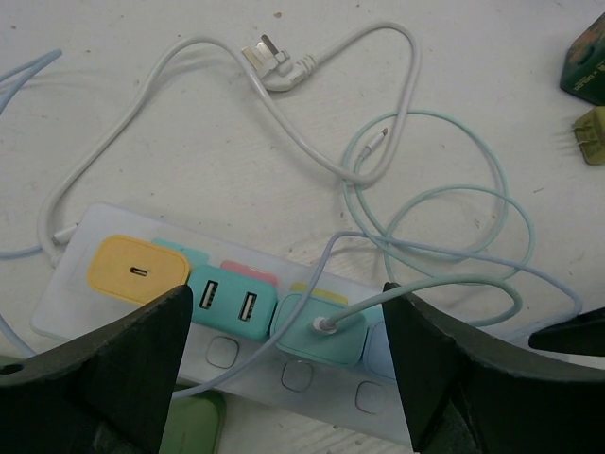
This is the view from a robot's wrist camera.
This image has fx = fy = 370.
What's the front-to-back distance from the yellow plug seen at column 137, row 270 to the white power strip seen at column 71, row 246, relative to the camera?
0.04 m
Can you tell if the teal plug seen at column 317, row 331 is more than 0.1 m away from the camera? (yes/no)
Yes
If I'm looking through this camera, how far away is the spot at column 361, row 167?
0.27 m
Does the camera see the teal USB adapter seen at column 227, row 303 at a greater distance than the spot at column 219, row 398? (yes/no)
No
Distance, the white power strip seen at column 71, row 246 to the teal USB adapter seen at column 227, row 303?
0.11 m
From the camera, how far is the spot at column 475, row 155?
0.29 m
